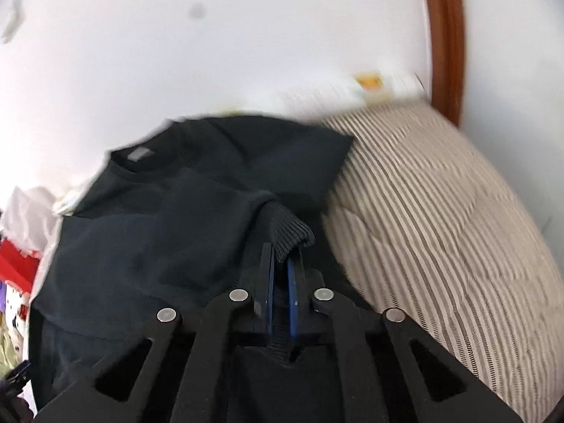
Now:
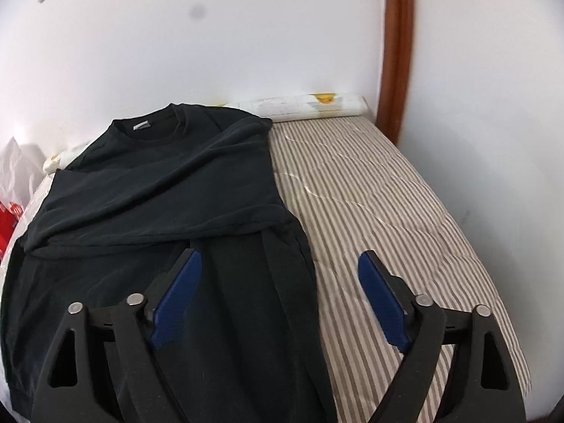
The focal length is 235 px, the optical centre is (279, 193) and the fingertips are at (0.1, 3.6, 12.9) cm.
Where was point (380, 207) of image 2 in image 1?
[475, 253]
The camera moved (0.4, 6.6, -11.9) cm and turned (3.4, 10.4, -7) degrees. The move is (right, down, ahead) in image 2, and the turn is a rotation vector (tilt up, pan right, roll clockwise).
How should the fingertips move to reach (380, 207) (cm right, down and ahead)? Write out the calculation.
Match in image 1: (475, 253)
Lens distortion: too large to triangulate
Depth ~ 30.3 cm
Right of the camera ~ 14.0 cm
Down from the camera ~ 2.0 cm
Offset = (right, down, depth) - fingertips = (14.0, 2.0, 30.3) - (0.1, 3.6, 12.9) = (13.9, -1.6, 17.4) cm
Would closing now pinch that exact spot? no
